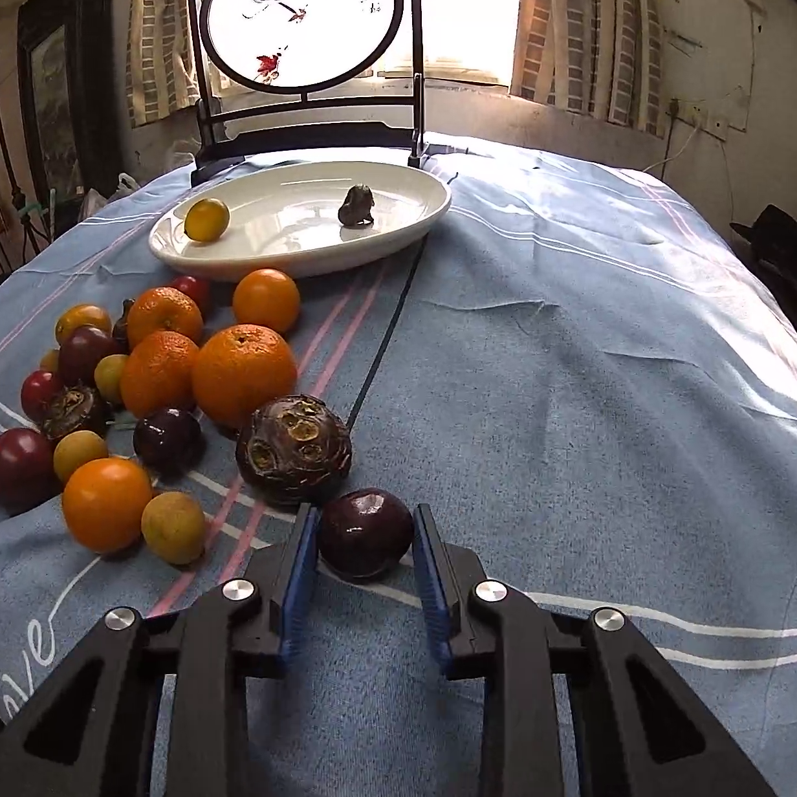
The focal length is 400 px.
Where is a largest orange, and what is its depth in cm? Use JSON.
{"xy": [246, 364], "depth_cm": 14.9}
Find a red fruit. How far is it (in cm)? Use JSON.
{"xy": [41, 385], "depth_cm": 16.8}
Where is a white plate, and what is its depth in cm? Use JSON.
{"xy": [286, 224], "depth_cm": 32.2}
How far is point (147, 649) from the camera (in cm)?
6.2
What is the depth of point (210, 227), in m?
0.29
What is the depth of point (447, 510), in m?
0.14
